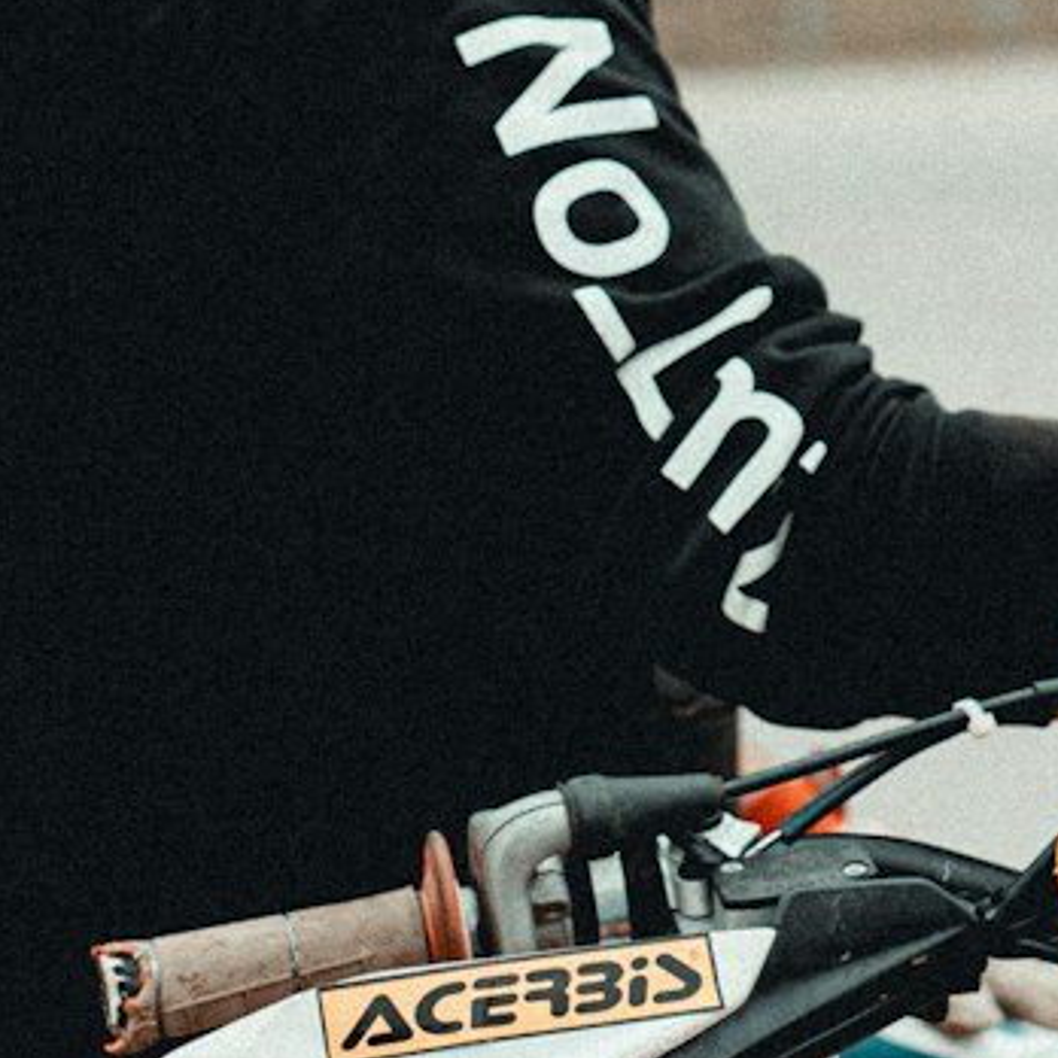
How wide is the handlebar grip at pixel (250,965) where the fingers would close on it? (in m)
0.03
